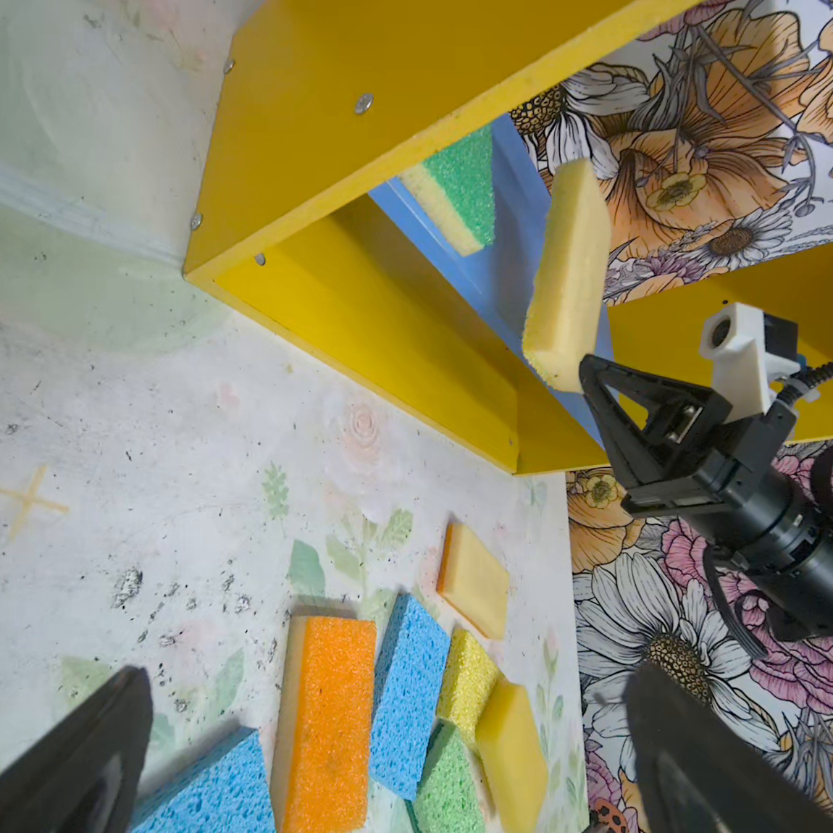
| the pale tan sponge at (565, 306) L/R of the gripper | right |
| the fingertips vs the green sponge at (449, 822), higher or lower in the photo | higher |
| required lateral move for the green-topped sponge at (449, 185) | right |
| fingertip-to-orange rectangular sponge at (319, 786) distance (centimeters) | 25 |
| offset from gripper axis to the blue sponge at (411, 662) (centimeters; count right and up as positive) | [2, -25] |
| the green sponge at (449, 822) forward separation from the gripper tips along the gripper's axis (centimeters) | 16 |
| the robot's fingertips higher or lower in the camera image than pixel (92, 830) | higher |
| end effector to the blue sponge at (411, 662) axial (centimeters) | 21 |
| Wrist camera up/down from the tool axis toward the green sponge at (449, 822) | down |
